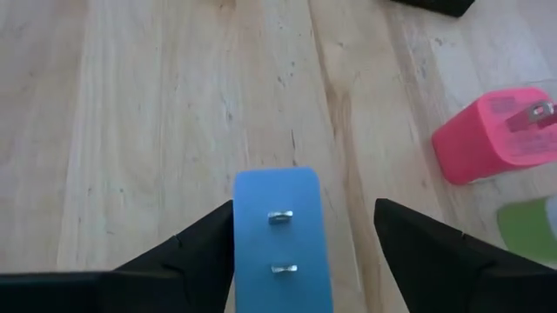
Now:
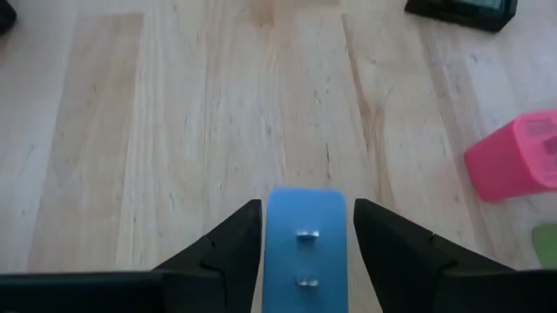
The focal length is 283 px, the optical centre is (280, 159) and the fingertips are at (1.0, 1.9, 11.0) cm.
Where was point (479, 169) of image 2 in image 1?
[446, 152]
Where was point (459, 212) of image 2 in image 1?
[426, 198]
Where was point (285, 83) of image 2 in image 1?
[248, 66]
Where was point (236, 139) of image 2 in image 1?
[194, 126]
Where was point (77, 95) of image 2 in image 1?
[10, 79]
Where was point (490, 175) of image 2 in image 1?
[457, 157]
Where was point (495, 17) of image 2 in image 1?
[457, 1]
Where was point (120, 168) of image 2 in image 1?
[63, 161]
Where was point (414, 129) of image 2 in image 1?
[381, 114]
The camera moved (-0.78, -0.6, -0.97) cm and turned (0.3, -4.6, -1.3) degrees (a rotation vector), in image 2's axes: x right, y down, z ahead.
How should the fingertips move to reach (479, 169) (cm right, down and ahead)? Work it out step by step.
Match in image 1: (446, 152)
Lens distortion: small
Corrected for the turn = (446, 152) rotated by (-0.3, 4.6, 1.3) degrees = (478, 157)
Disparity in y = 157 - 169 = -12 px
Pixels from centre = 157 - 159 = -2 px
Depth = (focal length · move down - pixels from centre · move ahead) / disparity = (283 · (-0.6) - (-2) · (-0.97)) / (-12) = (-169.8 - 1.94) / (-12) = -171.74 / (-12) = 14.3 cm
Right of the camera ≈ 10.2 cm
Down from the camera ≈ 0.6 cm
From the fingertips = (right, down, depth) - fingertips = (10.2, 0.6, 14.3) - (1.0, 1.9, 11.0) = (9.2, -1.3, 3.3) cm
Would the fingertips close on that exact spot? no
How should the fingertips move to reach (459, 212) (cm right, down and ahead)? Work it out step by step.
Match in image 1: (426, 198)
Lens distortion: small
Corrected for the turn = (426, 198) rotated by (-0.3, 4.6, 1.3) degrees = (455, 205)
Disparity in y = 205 - 212 = -7 px, too small to triangulate
Estimated depth ≈ 14.5 cm
Right of the camera = (x - centre x) · depth / focal length = (459 - 280) · 14.5 / 283 = 9.2 cm
Down from the camera = (y - centre y) · depth / focal length = (212 - 159) · 14.5 / 283 = 2.7 cm
From the fingertips = (right, down, depth) - fingertips = (9.2, 2.7, 14.5) - (1.0, 1.9, 11.0) = (8.2, 0.8, 3.5) cm
Would the fingertips close on that exact spot? no
